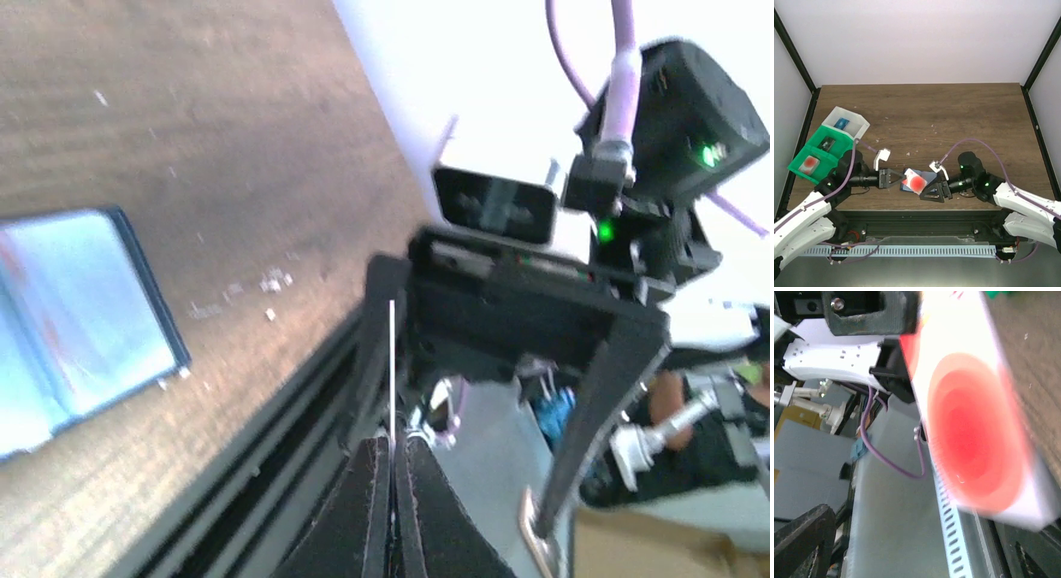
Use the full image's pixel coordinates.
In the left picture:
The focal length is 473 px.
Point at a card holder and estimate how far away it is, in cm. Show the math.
Location: (84, 318)
Edges: (94, 210), (94, 413)
Apparent size = 413 − 210 = 203 px
Actual size ≈ 11.0 cm
Depth = focal length × actual size / apparent size = 473 × 11.0 / 203 = 25.6 cm
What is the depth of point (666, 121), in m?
0.194
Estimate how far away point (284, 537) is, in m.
0.314
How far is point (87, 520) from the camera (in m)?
0.223
